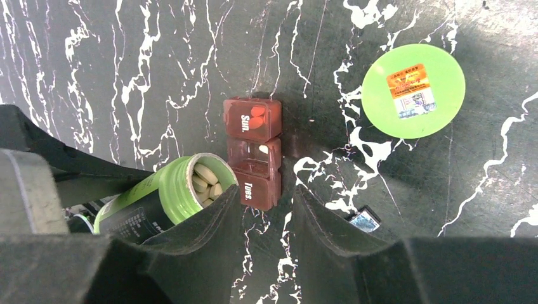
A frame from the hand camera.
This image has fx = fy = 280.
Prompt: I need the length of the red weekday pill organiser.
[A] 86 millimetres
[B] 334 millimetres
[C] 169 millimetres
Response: A

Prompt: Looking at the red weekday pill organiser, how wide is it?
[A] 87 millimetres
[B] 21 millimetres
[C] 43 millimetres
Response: C

